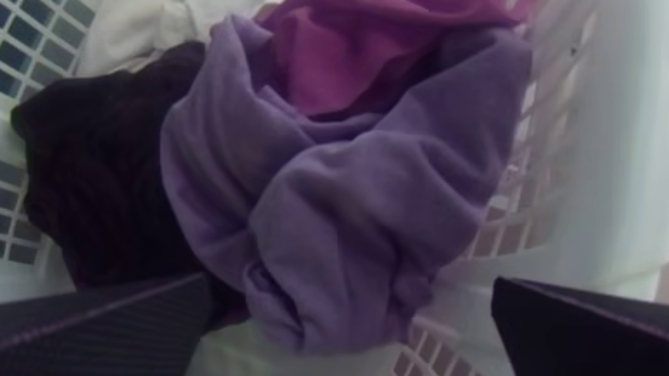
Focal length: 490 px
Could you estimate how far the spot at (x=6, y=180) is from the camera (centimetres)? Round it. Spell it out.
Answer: Thirty-two centimetres.
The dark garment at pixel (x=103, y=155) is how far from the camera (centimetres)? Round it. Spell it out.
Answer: Twenty-nine centimetres.
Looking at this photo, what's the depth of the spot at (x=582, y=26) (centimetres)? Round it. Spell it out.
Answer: Sixteen centimetres.
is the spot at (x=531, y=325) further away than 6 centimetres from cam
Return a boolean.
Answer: True
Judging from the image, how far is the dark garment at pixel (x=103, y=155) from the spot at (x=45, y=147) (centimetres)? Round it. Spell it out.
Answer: Six centimetres.
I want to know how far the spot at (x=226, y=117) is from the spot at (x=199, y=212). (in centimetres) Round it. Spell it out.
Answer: Five centimetres.
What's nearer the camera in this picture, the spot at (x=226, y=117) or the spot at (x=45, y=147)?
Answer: The spot at (x=226, y=117).
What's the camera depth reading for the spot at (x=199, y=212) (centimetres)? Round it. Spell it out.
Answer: Twenty-five centimetres.
